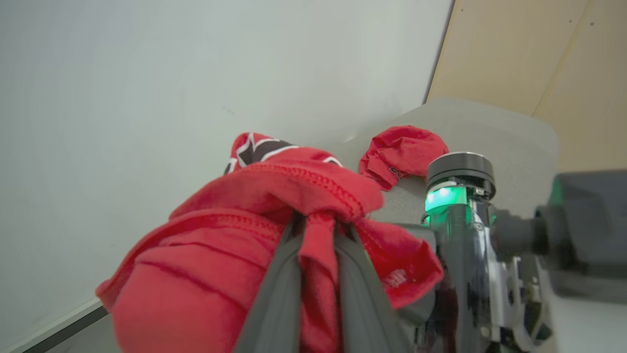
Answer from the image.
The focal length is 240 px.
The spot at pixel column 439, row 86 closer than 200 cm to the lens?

yes

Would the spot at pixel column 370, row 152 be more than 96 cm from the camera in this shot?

no

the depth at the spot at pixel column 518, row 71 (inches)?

39.1 in

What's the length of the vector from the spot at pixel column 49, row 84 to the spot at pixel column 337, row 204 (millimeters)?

565 mm

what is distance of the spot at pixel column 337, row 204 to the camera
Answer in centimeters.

8.7 cm

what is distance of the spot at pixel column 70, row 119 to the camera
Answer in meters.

0.414 m

